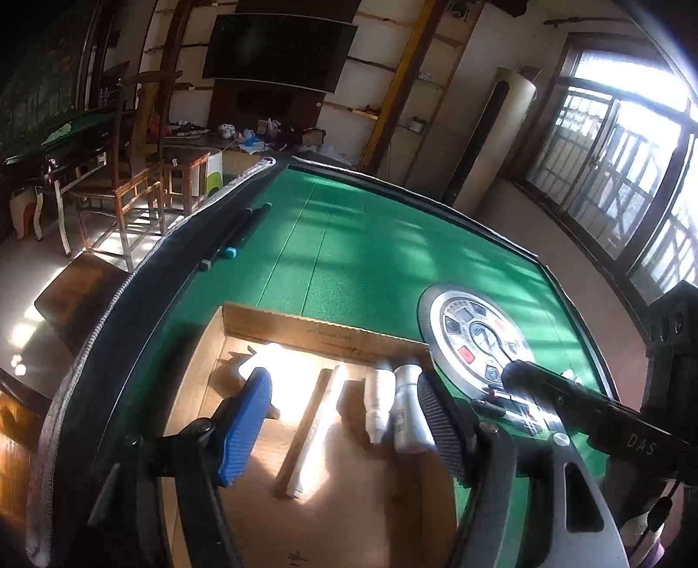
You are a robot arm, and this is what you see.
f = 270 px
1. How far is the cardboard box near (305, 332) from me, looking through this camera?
Around 23.7 centimeters
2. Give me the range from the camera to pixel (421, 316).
Around 34.4 centimeters
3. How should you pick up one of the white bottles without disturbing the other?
Close the gripper gently around one bottle's body and lift it straight up, keeping clear of its neighbour.
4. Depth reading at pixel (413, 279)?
Around 40.3 centimeters
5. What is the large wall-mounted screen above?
The screen is above a cluttered counter against the far wall.
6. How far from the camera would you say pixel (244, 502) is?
Around 13.0 centimeters
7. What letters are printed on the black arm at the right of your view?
DAS
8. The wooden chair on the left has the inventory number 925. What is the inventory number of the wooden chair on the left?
925
